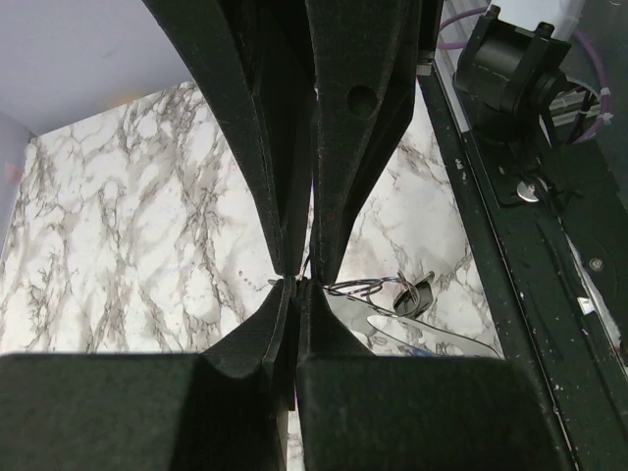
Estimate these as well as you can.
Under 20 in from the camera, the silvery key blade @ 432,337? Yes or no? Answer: yes
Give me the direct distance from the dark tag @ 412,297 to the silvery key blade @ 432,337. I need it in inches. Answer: Estimated: 1.8 in.
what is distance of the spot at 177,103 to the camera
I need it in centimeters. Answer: About 64.4 cm from the camera.
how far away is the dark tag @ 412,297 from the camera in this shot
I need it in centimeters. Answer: Somewhere near 41.3 cm.
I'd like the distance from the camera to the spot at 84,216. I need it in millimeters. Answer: Estimated at 609 mm.
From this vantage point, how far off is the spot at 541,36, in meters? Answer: The camera is 0.308 m from the spot at 541,36.
